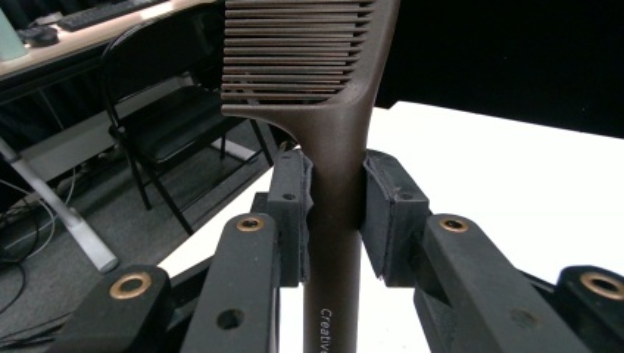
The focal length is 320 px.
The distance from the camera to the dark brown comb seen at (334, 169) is 9.7cm.
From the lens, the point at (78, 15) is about 115.4cm away.
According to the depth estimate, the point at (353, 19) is 9.3cm from the camera.
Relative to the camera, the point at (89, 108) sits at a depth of 148.6cm.
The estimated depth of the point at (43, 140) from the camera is 126.3cm.
